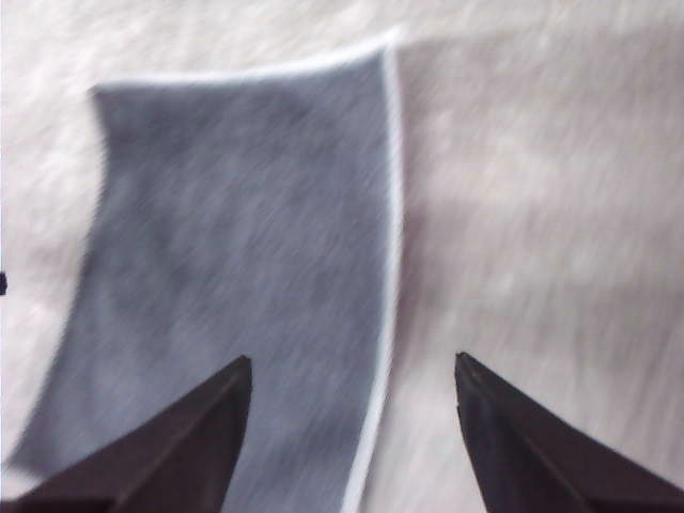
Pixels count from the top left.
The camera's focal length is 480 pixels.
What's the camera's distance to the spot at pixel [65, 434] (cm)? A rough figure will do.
28 centimeters
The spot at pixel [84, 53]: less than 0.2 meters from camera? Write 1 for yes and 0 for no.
0
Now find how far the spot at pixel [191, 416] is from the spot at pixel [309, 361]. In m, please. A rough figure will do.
0.12 meters
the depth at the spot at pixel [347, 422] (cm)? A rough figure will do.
19 centimeters
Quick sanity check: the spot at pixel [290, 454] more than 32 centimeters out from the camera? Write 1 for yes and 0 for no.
0
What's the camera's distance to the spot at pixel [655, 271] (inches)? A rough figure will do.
6 inches
